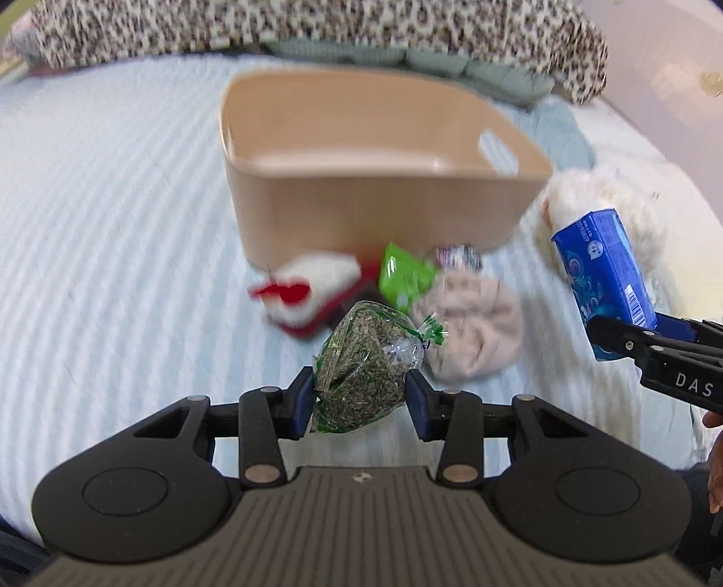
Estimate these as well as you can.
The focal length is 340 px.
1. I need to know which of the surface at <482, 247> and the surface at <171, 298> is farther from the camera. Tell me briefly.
I think the surface at <482, 247>.
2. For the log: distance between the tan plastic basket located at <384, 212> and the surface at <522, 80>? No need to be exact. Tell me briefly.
About 0.66 metres apart.
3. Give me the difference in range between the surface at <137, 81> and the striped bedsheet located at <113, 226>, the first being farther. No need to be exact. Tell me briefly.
About 0.16 metres.
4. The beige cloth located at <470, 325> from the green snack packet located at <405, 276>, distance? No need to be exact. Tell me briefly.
approx 0.06 metres
